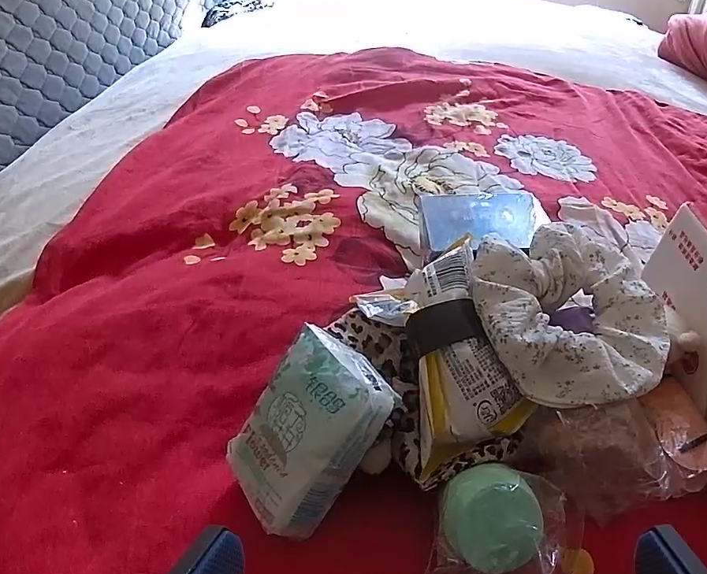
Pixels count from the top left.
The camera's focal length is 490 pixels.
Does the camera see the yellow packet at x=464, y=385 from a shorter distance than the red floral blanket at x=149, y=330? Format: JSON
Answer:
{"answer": true}
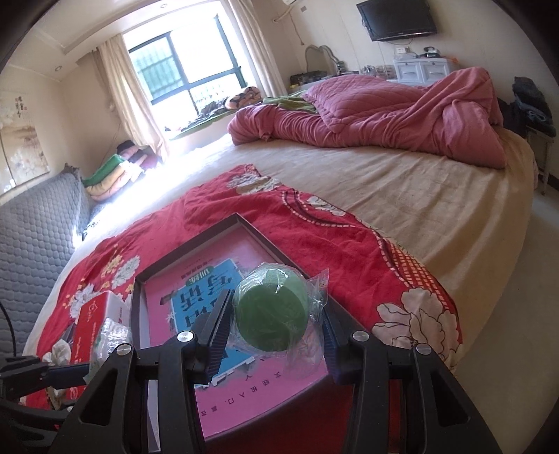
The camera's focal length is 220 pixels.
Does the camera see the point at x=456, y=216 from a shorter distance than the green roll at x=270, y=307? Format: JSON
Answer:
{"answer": false}
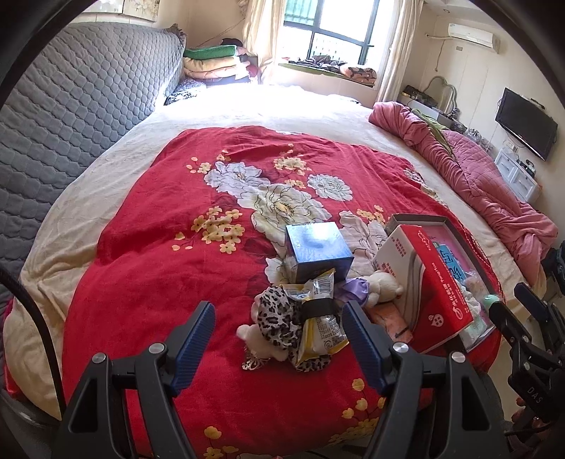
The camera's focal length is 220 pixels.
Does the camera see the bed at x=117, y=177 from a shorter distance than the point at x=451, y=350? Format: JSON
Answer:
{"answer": false}
